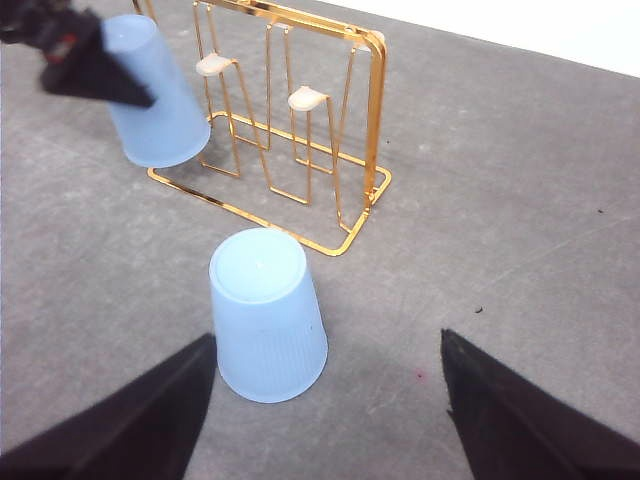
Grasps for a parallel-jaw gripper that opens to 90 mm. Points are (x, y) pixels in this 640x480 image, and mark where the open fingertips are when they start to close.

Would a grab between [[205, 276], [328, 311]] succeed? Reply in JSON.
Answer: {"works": true}

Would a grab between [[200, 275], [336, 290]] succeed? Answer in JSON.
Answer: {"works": true}

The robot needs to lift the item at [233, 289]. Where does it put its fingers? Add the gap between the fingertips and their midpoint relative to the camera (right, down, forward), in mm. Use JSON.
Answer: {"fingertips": [[198, 317], [329, 292]], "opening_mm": 81, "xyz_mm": [-39, 41, 280]}

